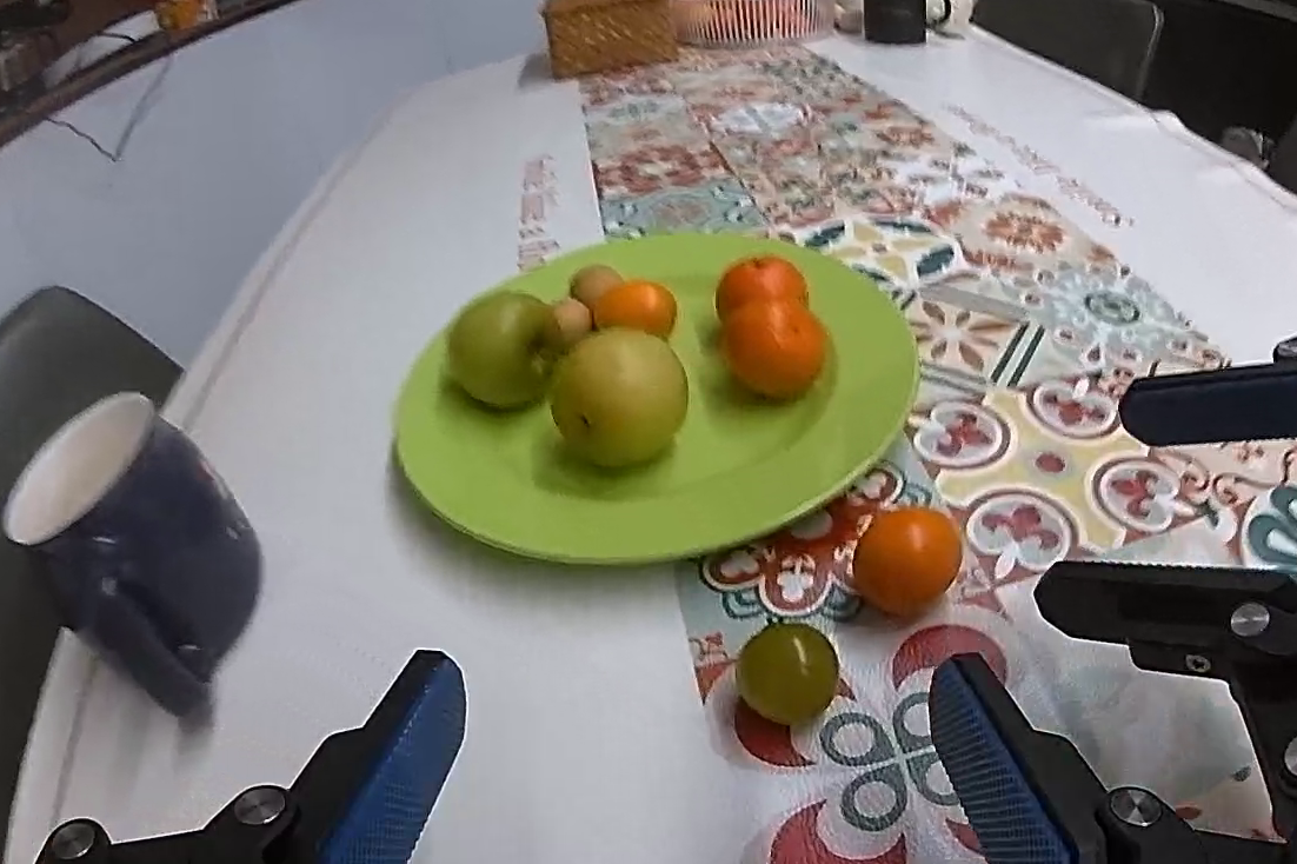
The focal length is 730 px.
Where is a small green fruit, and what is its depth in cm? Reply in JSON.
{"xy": [785, 672], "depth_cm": 18.4}
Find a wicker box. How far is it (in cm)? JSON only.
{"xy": [609, 25], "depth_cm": 75.7}
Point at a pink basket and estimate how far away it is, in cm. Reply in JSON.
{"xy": [753, 7], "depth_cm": 79.7}
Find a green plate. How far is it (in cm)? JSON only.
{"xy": [706, 484], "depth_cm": 25.4}
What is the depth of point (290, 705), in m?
0.214
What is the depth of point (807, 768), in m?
0.186
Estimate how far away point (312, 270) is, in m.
0.475
